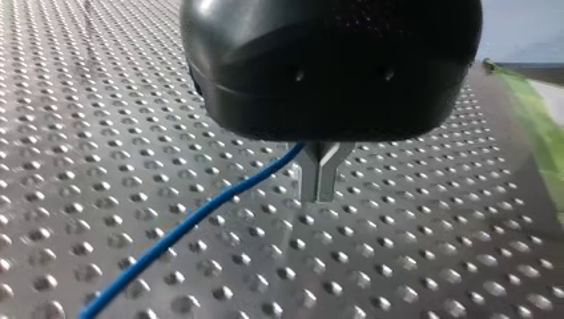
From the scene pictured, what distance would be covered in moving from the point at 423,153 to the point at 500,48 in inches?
18.31

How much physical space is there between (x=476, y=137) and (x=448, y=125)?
25 mm

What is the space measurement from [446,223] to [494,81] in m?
0.368

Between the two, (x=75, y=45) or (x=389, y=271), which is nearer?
(x=389, y=271)

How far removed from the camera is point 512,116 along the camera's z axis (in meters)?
0.400

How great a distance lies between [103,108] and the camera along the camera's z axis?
0.271 metres

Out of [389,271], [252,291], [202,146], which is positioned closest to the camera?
[252,291]

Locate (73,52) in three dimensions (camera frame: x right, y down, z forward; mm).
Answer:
(-186, -105, 355)

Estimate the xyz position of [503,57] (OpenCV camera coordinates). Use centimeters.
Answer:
(33.0, -17.4, 61.8)

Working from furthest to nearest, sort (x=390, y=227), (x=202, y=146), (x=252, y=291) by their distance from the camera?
(x=202, y=146) > (x=390, y=227) > (x=252, y=291)

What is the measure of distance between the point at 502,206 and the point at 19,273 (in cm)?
24.9

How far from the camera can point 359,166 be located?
0.259m

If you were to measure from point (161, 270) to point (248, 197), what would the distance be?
64 millimetres

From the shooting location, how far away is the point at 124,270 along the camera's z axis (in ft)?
0.510

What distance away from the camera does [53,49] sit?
1.156 ft

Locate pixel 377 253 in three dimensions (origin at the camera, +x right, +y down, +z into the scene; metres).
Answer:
(0.042, 0.038, 0.188)

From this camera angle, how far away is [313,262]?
17.7cm

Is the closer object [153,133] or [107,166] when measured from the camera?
[107,166]

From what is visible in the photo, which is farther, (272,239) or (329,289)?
(272,239)

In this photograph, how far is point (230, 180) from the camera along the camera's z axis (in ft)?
0.728

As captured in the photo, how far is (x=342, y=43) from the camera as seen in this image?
74mm

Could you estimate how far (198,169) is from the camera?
0.226 meters

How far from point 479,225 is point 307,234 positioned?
0.329ft
